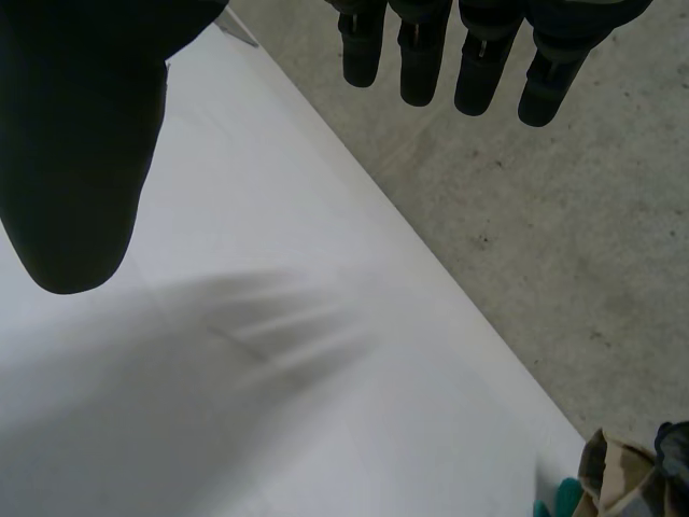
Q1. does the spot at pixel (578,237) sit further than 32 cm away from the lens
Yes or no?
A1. yes

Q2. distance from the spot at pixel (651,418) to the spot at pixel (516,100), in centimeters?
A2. 48.0 cm

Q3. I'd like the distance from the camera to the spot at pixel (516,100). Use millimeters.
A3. 631 mm

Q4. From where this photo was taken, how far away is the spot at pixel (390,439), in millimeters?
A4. 265 mm

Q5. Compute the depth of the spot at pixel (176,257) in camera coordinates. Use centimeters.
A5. 23.7 cm

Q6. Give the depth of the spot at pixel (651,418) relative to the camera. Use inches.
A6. 22.1 in

